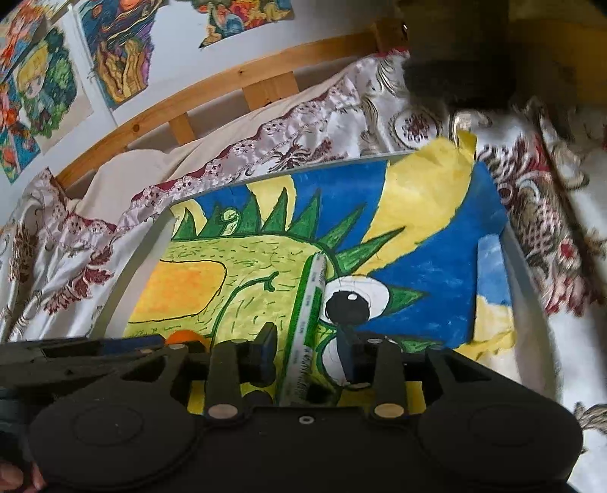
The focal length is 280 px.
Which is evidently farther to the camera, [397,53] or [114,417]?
[397,53]

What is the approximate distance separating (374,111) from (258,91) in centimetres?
33.5

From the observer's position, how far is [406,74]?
247 mm

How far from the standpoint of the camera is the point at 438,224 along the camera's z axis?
21.2 centimetres

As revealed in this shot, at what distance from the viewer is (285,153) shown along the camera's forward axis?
1.355ft

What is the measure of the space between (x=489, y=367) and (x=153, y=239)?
0.352 meters

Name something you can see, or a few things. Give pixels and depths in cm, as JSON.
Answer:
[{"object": "wall", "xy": [170, 60], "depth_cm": 49.8}, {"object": "long green-and-white stick packet", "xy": [309, 303], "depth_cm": 19.4}]

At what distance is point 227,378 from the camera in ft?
0.230

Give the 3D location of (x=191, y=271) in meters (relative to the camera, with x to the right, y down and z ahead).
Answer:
(-0.118, 0.010, 0.276)

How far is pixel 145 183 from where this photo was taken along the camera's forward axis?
51.2 cm

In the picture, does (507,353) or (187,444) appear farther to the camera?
(507,353)

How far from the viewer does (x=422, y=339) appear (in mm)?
157

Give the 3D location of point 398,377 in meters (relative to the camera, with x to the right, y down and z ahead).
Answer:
(0.025, 0.032, 0.071)

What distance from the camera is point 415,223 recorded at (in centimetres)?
22.3

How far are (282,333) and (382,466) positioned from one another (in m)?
0.156

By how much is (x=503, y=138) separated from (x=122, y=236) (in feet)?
1.724

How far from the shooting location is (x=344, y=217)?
255mm

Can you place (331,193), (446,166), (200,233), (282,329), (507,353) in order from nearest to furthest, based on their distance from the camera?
(507,353), (282,329), (446,166), (331,193), (200,233)
